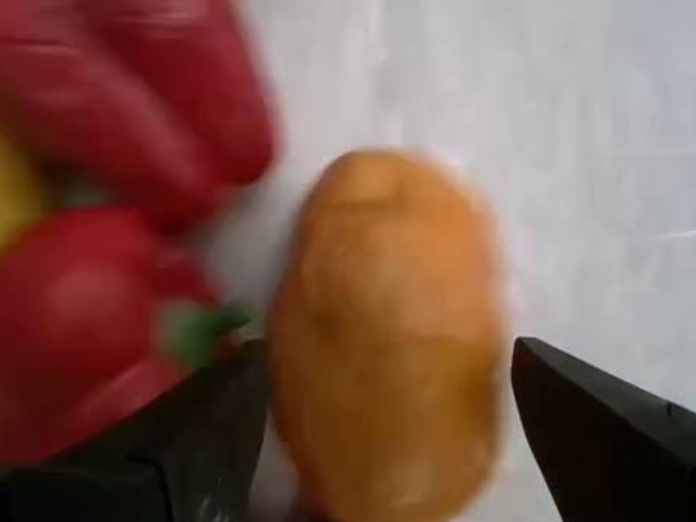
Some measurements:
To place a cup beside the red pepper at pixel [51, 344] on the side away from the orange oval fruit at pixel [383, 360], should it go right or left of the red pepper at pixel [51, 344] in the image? left
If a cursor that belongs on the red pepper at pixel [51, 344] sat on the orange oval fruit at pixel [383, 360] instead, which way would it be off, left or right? right
